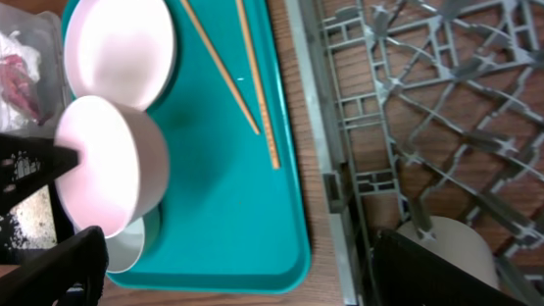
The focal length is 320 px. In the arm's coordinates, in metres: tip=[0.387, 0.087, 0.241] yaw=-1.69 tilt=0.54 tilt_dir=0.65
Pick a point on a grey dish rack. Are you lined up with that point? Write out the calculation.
Grey dish rack: at (469, 49)
Going straight down, the gripper lands at: (317, 167)
Gap right in the image ~ 0.109 m
Gap up in the image ~ 0.093 m
Image right, in the arm's axes = (cos(yaw), sin(yaw)) = (cos(-1.69), sin(-1.69)) = (-0.119, -0.993)
Image up, in the arm's axes = (-sin(yaw), cos(yaw)) = (0.993, -0.119)
Move = gap right * image right + gap up * image up = 0.109 * (-0.119, -0.993) + 0.093 * (0.993, -0.119) = (0.079, -0.119) m
New position = tip + move = (0.387, 0.087) + (0.079, -0.119) = (0.466, -0.032) m
Distance to move = sqrt(0.079**2 + (-0.119)**2) = 0.143 m
Lined up (within 0.02 m)? 0.143 >= 0.02, so no
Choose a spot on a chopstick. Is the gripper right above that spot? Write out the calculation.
Chopstick: at (185, 5)
Going straight down, the gripper lands at: (317, 167)
Gap right in the image ~ -0.173 m
Gap up in the image ~ 0.167 m
Image right, in the arm's axes = (cos(yaw), sin(yaw)) = (cos(-1.69), sin(-1.69)) = (-0.119, -0.993)
Image up, in the arm's axes = (-sin(yaw), cos(yaw)) = (0.993, -0.119)
Move = gap right * image right + gap up * image up = -0.173 * (-0.119, -0.993) + 0.167 * (0.993, -0.119) = (0.186, 0.152) m
New position = tip + move = (0.387, 0.087) + (0.186, 0.152) = (0.573, 0.239) m
Distance to move = sqrt(0.186**2 + 0.152**2) = 0.240 m
Lined up (within 0.02 m)? 0.240 >= 0.02, so no
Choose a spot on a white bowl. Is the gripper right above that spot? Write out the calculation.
White bowl: at (111, 188)
Going straight down, the gripper lands at: (317, 167)
Gap right in the image ~ -0.192 m
Gap up in the image ~ -0.034 m
Image right, in the arm's axes = (cos(yaw), sin(yaw)) = (cos(-1.69), sin(-1.69)) = (-0.119, -0.993)
Image up, in the arm's axes = (-sin(yaw), cos(yaw)) = (0.993, -0.119)
Move = gap right * image right + gap up * image up = -0.192 * (-0.119, -0.993) + (-0.034) * (0.993, -0.119) = (-0.011, 0.195) m
New position = tip + move = (0.387, 0.087) + (-0.011, 0.195) = (0.376, 0.282) m
Distance to move = sqrt((-0.011)**2 + 0.195**2) = 0.195 m
Lined up (within 0.02 m)? 0.195 >= 0.02, so no
